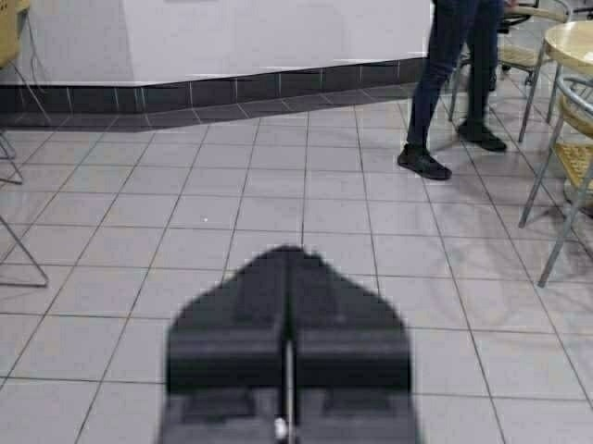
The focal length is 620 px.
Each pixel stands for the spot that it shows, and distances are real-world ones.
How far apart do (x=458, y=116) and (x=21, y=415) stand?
274.3 centimetres

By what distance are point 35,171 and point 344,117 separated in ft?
5.409

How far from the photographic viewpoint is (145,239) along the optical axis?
2.426 meters

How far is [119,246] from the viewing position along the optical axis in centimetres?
238.4

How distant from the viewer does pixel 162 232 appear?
2.464m

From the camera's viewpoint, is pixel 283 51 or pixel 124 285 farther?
pixel 283 51

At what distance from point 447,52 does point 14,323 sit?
6.523 feet

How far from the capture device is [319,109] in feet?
11.722

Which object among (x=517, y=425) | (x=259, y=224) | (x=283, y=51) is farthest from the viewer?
(x=283, y=51)

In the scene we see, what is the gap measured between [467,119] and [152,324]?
199.5 centimetres

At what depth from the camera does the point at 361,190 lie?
9.076ft

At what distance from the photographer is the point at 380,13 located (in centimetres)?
362.1

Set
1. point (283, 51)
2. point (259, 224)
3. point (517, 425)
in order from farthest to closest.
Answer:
1. point (283, 51)
2. point (259, 224)
3. point (517, 425)

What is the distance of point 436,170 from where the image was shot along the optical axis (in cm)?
285.3

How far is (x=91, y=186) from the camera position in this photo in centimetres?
278.5

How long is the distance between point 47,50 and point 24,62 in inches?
6.10

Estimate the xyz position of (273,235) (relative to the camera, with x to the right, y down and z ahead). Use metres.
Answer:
(-0.099, -0.022, 2.449)

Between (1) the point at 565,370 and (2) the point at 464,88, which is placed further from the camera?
(2) the point at 464,88

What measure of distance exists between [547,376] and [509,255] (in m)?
0.633

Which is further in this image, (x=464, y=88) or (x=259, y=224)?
(x=464, y=88)

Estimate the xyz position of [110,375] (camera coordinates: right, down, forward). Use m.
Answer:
(-0.555, 0.397, 1.820)

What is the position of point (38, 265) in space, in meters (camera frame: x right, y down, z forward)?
(-0.967, 0.089, 2.289)

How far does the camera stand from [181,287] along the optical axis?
85.54 inches
